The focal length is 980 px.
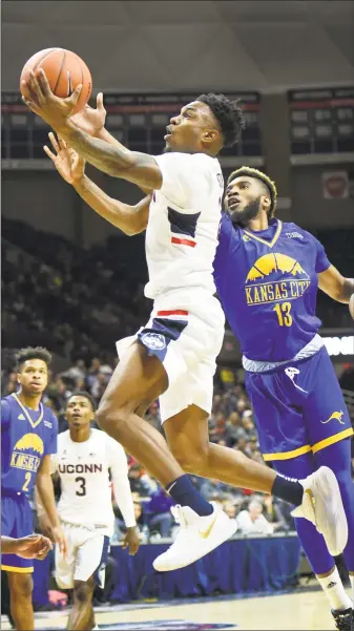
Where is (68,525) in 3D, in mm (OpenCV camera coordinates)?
(-996, 1933, 9047)

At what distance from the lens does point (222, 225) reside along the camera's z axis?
5.48 metres

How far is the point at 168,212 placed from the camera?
442 centimetres

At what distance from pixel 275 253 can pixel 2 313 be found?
16108 mm

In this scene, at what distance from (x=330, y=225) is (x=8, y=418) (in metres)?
17.5

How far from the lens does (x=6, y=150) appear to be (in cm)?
2309

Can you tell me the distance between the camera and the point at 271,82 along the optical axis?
21359mm

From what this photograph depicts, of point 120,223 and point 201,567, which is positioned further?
point 201,567

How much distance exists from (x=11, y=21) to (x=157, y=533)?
39.8ft

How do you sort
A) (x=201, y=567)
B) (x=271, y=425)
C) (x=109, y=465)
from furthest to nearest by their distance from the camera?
1. (x=201, y=567)
2. (x=109, y=465)
3. (x=271, y=425)

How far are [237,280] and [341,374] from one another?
18235 millimetres

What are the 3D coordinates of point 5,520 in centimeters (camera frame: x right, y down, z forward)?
(-132, 157, 755)

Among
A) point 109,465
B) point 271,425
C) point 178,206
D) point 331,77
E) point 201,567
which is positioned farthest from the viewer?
point 331,77

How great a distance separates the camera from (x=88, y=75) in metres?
4.84

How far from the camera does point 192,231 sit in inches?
175

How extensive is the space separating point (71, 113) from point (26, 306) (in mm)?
17468

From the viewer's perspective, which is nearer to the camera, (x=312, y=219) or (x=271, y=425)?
(x=271, y=425)

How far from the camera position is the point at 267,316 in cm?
538

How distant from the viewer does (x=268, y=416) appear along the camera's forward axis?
5.38 m

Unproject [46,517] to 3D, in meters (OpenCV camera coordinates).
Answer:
(-1.01, 1.57, 7.63)

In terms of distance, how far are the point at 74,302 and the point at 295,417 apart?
56.5 ft

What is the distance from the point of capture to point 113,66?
813 inches

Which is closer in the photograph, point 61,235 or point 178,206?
point 178,206
